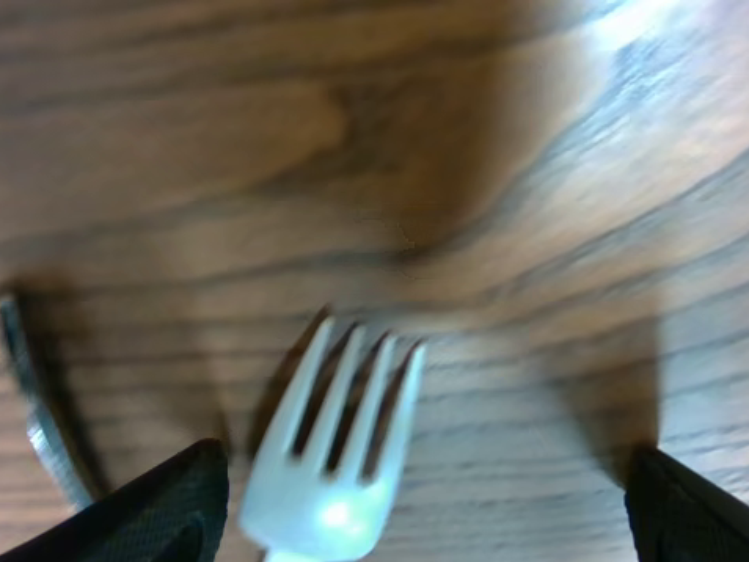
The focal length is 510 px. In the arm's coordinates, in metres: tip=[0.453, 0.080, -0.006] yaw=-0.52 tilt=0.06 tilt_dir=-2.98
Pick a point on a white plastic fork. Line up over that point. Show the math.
White plastic fork: pixel (314, 510)
Spot straight below the gripper: (425, 457)
Gap right in the picture ≈ -0.019 m
Gap up in the picture ≈ -0.003 m
Picture right, in the arm's axes = (cos(yaw), sin(yaw)) = (cos(-0.52), sin(-0.52)) = (0.868, -0.497)
Picture up, in the arm's axes = (-sin(yaw), cos(yaw)) = (0.497, 0.868)
Move = gap right · picture right + gap up · picture up = -0.019 · (0.868, -0.497) + (-0.003) · (0.497, 0.868) = (-0.018, 0.007) m
New position = tip + move = (0.453, 0.080) + (-0.018, 0.007) = (0.435, 0.087) m
Distance to move = √((-0.018)² + 0.007²) = 0.019 m
Lined up before the move (within 0.02 m)? 0.019 < 0.02, so yes
